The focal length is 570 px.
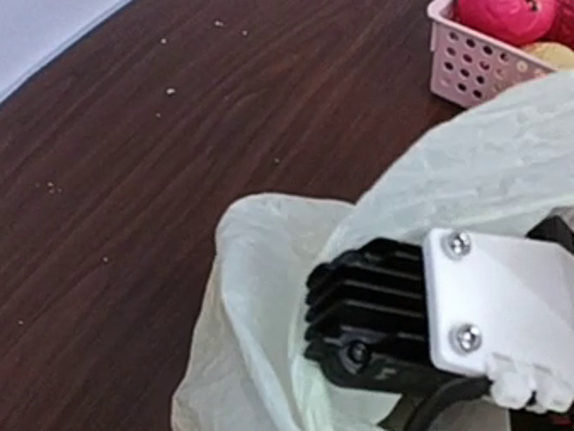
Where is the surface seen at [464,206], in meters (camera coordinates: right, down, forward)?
(0.042, -0.002, 0.132)

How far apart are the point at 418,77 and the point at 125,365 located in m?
0.347

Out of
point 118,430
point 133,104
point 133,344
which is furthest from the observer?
point 133,104

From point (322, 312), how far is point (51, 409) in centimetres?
27.0

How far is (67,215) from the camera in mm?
425

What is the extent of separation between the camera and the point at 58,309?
373 millimetres

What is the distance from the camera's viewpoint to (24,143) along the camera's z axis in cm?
48.2

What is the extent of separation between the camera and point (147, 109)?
0.494 m

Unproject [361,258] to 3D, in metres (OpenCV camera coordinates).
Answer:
(0.018, 0.010, 0.133)

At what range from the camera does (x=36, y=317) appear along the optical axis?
0.370m

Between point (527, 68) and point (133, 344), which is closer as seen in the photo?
point (133, 344)

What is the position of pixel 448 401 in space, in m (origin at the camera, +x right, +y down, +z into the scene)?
(0.036, 0.041, 0.119)

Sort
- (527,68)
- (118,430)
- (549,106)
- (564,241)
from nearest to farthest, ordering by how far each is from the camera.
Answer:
1. (549,106)
2. (564,241)
3. (118,430)
4. (527,68)

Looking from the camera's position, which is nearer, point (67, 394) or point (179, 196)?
point (67, 394)

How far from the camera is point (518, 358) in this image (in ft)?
0.397

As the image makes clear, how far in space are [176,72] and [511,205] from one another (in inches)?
17.64

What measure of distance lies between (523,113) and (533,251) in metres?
0.038

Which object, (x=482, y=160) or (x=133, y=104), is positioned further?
(x=133, y=104)

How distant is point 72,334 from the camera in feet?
1.184

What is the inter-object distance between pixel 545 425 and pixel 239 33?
49.2 cm

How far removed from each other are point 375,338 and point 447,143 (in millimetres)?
48

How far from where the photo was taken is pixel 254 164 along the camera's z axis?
0.444 metres

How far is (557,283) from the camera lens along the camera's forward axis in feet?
0.450
